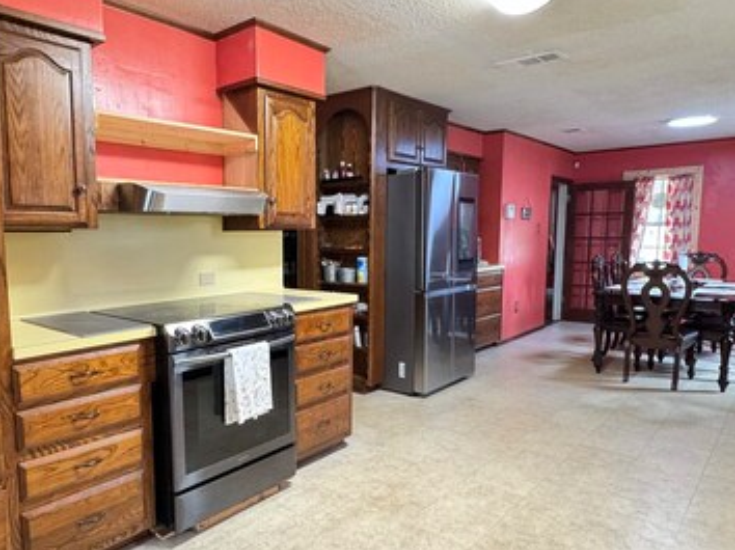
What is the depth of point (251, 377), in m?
2.494
